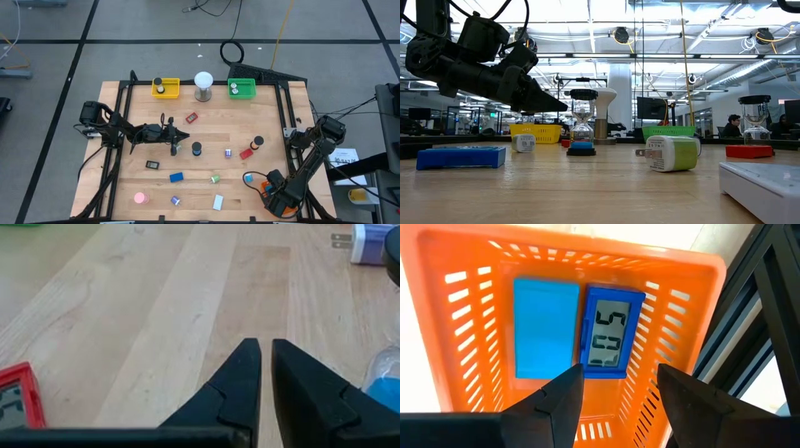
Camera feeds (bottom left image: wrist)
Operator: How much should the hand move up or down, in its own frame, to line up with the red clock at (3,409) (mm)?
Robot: down 61
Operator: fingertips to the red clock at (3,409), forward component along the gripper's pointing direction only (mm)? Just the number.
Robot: 48
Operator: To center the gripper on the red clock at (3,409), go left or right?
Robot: left
